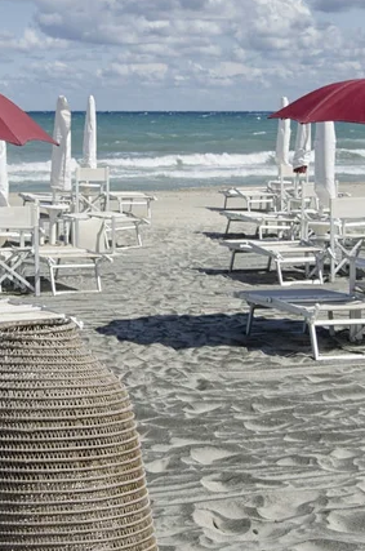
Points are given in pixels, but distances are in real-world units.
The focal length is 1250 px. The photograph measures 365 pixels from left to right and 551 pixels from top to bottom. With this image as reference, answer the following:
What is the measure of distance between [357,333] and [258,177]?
26807 millimetres

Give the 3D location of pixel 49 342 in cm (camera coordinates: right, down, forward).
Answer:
(-40, 20, 379)

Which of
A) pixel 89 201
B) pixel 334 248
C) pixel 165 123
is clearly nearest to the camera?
pixel 334 248

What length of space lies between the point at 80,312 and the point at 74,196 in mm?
6891

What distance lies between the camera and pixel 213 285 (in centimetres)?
1145

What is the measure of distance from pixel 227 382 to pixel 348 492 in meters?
2.16

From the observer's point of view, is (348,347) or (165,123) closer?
(348,347)

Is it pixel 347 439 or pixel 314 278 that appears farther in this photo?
pixel 314 278

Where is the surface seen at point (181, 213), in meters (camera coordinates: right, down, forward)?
(-0.02, -0.98, 19.81)

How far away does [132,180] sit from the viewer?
110 feet

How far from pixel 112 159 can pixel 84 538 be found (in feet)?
127

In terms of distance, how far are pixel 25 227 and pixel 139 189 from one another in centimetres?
1869

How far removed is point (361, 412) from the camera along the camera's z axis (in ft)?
21.9

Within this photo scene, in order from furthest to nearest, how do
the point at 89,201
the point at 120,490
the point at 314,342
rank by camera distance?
1. the point at 89,201
2. the point at 314,342
3. the point at 120,490

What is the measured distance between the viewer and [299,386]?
288 inches

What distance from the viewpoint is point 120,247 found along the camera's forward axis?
14696mm

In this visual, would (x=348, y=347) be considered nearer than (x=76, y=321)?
No

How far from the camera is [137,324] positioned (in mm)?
9243

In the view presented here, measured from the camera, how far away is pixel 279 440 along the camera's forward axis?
6108 millimetres

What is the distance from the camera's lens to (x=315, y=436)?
6.19m

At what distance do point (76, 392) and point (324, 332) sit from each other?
5.62 m

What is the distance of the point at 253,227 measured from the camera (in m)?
17.5

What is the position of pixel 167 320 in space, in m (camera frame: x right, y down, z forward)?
(-0.12, 0.34, 9.40)
